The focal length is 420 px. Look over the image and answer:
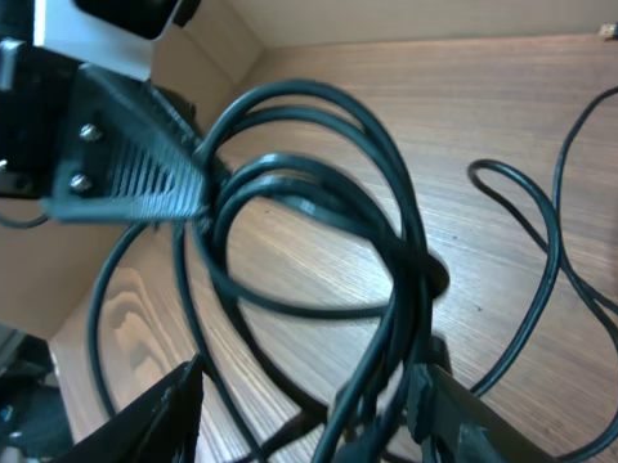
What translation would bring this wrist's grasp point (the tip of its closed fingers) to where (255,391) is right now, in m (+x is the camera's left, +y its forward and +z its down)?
(0.061, 0.379, 0.147)

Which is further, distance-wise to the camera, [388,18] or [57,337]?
[57,337]

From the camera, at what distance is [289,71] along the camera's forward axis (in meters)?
0.820

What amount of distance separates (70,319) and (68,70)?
2.714 ft

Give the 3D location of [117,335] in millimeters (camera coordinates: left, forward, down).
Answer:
(327, 713, 177)

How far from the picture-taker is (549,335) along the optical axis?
0.327 m

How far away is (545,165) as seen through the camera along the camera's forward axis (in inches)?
15.78

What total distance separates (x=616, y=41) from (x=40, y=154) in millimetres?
520

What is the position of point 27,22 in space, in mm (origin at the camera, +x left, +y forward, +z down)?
(143, 210, -106)

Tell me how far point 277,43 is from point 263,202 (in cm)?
43.9

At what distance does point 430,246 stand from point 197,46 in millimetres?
688

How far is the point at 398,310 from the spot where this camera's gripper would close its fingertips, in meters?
0.040

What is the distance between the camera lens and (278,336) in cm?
49.5

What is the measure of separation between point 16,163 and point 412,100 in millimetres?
492

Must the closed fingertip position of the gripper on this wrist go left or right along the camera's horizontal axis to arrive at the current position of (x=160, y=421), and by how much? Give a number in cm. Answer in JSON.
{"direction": "left", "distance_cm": 2.5}

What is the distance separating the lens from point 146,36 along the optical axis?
0.192 meters

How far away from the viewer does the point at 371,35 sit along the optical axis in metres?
0.685

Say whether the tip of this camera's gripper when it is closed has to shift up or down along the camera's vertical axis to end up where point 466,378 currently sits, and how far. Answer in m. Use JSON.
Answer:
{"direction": "down", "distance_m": 0.089}

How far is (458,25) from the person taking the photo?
0.555 metres

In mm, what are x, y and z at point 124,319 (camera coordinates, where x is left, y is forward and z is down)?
(320, 723, 153)

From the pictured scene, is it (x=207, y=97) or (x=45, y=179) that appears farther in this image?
(x=207, y=97)

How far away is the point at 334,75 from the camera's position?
2.349 feet

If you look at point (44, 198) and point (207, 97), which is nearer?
point (44, 198)

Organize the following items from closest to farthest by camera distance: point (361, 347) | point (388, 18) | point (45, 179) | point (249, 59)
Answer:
point (45, 179), point (361, 347), point (388, 18), point (249, 59)

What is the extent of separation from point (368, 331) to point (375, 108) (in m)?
0.333

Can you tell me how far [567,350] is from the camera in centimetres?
31.5

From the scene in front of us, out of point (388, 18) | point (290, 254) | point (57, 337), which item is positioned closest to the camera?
point (290, 254)
